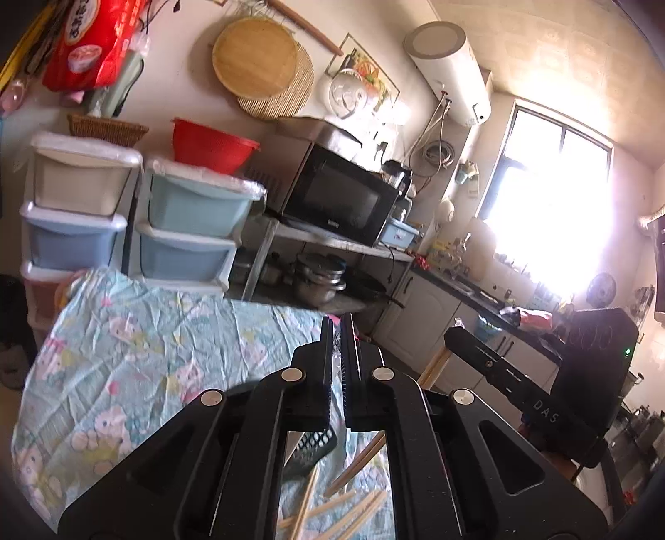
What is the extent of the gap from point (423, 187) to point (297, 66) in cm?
134.9

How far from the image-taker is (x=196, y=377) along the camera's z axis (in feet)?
1.232

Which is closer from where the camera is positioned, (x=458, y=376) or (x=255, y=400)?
(x=255, y=400)

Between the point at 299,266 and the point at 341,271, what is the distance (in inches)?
7.49

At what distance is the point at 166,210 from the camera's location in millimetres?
540

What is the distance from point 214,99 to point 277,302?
2.826ft

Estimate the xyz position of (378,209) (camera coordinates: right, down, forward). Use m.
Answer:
(0.173, -0.207, 0.933)

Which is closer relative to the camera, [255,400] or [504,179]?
[255,400]

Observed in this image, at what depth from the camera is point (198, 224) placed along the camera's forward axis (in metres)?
0.623

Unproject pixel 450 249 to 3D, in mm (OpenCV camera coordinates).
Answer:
(923, -118, 1839)

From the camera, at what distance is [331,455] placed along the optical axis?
0.339 metres

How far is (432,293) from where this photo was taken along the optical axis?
5.217 ft

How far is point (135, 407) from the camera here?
0.250m

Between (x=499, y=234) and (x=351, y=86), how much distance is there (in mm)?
1629

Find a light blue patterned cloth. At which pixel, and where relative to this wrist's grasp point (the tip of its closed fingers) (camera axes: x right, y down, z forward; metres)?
[137, 353], offset (-0.344, 0.123, 0.209)

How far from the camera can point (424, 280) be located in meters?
1.631

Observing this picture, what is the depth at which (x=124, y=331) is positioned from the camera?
0.359m

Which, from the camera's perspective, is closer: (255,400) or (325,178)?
(255,400)
